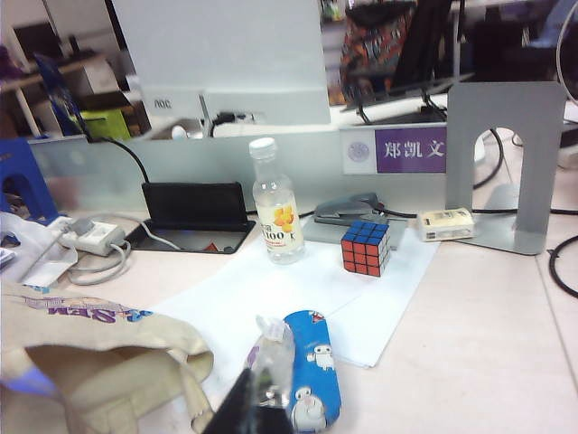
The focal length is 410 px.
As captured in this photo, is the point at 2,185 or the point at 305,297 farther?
the point at 2,185

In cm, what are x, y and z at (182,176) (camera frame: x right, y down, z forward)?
(-23.4, -8.2, 86.2)

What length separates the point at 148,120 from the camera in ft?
4.021

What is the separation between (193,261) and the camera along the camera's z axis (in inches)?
28.91

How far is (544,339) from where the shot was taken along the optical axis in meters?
0.469

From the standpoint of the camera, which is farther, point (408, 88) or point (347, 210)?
point (408, 88)

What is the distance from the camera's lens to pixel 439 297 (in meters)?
0.553

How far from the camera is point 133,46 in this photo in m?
1.011

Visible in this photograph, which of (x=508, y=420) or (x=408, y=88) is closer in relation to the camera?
(x=508, y=420)

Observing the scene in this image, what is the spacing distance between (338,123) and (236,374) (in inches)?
27.91

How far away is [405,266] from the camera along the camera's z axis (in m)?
0.619

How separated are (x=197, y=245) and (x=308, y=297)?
0.285 meters

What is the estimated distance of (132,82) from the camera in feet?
3.920

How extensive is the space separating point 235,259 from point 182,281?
0.310 feet

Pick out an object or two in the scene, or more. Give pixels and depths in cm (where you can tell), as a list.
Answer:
- black stand (194, 206): 83.8 cm
- drink bottle (277, 218): 63.2 cm
- glasses case (312, 371)
- canvas bag (100, 361): 49.6 cm
- grey metal bookend (505, 154): 88.4 cm
- power strip (91, 236): 79.5 cm

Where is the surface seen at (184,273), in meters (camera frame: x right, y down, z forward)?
(-0.188, 0.099, 0.704)

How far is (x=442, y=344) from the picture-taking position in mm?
485

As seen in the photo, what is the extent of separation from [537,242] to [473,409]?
1.033 feet
